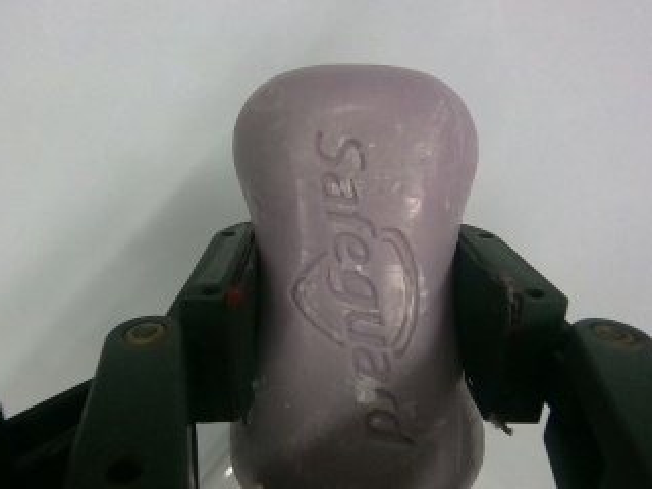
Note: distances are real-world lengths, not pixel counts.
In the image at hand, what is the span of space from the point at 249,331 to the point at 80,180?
16.6 centimetres

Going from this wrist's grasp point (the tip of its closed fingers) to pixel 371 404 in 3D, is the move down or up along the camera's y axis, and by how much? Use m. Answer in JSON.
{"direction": "down", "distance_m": 0.018}

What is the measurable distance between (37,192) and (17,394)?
0.297 ft

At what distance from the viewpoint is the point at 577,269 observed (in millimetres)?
193

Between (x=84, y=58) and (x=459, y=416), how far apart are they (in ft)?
0.750

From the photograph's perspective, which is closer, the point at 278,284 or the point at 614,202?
the point at 278,284

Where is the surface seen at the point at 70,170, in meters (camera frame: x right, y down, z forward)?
(-0.120, -0.035, 0.202)

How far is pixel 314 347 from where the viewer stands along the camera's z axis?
7.3cm

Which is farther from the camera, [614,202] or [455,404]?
[614,202]

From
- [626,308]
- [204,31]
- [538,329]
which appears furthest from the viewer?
[204,31]

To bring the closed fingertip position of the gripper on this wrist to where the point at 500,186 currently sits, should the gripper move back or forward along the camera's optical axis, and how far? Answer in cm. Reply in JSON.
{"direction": "forward", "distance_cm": 8.5}

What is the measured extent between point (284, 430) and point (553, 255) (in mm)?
162

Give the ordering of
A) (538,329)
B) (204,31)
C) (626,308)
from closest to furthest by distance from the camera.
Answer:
(538,329) < (626,308) < (204,31)

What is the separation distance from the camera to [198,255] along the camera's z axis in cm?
19.5

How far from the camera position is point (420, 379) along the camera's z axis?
0.242 feet

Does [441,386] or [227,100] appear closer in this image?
[441,386]

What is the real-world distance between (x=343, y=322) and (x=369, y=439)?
0.063 ft

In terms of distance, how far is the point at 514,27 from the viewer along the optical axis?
8.32 inches

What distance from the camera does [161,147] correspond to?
0.203 metres

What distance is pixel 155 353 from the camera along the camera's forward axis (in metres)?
0.062

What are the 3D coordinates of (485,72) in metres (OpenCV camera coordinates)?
(0.074, -0.080, 0.208)

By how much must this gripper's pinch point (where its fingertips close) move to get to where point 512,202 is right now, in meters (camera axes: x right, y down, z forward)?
(0.076, -0.026, 0.084)

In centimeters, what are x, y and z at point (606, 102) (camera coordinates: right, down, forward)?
(12.8, -6.5, 20.6)

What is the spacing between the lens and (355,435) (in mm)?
72

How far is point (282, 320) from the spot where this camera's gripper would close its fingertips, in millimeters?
40

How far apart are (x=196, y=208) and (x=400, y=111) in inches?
5.56

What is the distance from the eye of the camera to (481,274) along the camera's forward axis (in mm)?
78
